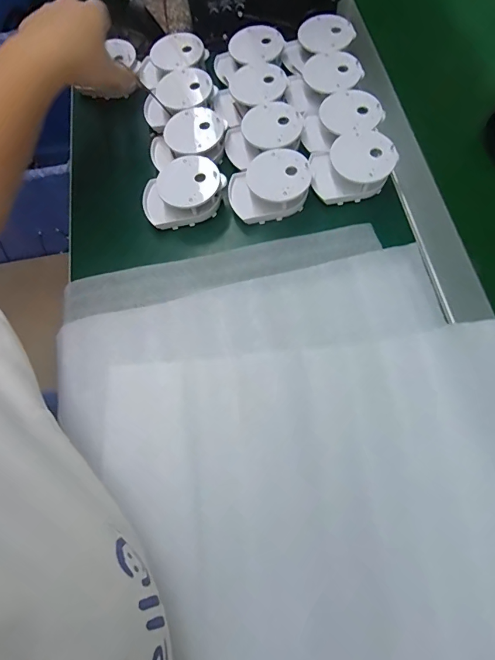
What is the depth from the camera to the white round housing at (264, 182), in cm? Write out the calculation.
Opposite edges: (228, 185), (310, 185)
Physical size across the view ≈ 8.4 cm
Size in the image = 310 - 228 = 82 px
Focal length ≈ 390 px
Depth = focal length · physical size / size in the image = 390 · 8.4 / 82 = 40.0 cm
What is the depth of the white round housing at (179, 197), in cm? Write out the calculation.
Opposite edges: (143, 194), (222, 194)
Physical size across the view ≈ 8.2 cm
Size in the image = 222 - 143 = 79 px
Depth = focal length · physical size / size in the image = 390 · 8.2 / 79 = 40.5 cm
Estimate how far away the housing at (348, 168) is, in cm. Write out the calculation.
Opposite edges: (309, 160), (398, 160)
Physical size across the view ≈ 9.1 cm
Size in the image = 398 - 309 = 89 px
Depth = focal length · physical size / size in the image = 390 · 9.1 / 89 = 39.9 cm
